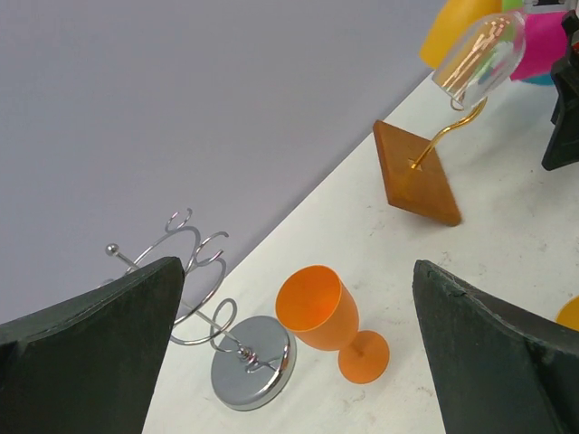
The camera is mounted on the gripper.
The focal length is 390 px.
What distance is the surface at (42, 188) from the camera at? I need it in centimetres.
57.4
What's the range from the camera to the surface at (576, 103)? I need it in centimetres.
33.2
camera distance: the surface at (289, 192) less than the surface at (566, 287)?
No
